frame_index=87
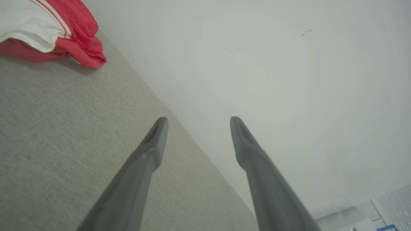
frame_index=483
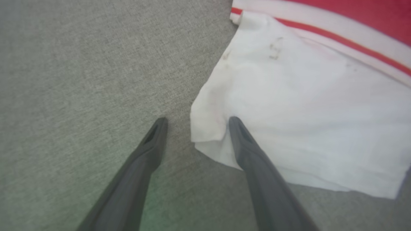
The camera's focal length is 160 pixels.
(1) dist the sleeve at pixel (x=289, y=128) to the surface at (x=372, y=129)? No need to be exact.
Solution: 2 inches
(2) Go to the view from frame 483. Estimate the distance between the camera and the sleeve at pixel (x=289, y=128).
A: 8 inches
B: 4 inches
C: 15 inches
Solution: B
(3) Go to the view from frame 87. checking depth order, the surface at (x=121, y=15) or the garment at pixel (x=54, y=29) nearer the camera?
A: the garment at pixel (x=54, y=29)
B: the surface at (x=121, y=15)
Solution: A
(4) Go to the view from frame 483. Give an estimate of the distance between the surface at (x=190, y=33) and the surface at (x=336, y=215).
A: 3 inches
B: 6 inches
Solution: B
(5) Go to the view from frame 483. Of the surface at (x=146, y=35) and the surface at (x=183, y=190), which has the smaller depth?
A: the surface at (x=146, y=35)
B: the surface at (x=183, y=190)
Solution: B
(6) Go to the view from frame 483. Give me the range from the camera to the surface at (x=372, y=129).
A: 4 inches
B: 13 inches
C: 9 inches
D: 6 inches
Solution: A
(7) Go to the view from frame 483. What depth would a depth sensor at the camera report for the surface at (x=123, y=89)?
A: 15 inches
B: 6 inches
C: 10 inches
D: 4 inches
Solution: D
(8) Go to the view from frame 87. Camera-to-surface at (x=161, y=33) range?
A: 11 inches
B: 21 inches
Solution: B
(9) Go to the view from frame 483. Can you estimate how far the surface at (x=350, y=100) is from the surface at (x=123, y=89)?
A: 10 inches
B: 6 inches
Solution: B
